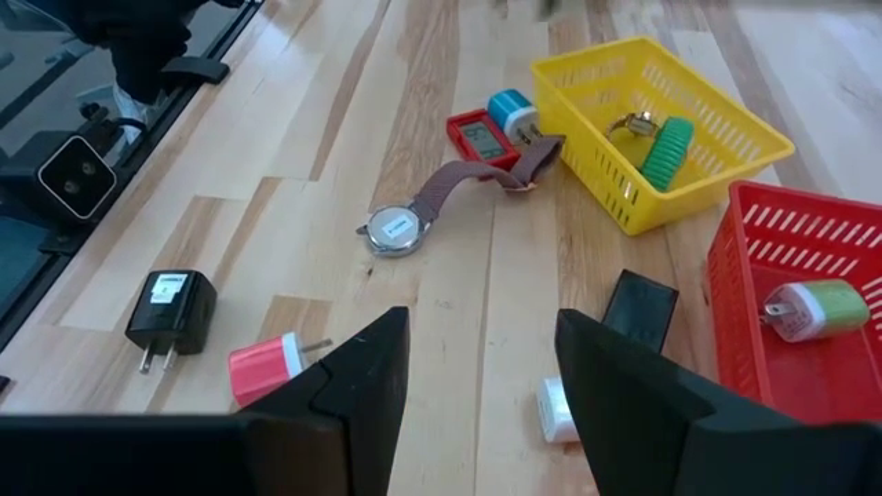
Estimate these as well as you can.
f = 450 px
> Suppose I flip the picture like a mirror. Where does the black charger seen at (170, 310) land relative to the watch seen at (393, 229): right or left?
right
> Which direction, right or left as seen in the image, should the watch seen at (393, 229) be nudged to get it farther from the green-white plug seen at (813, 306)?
left
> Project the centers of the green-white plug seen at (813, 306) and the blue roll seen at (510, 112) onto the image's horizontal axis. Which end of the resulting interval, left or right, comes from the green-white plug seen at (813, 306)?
right
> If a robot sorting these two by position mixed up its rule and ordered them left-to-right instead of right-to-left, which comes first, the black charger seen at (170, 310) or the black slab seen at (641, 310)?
the black charger
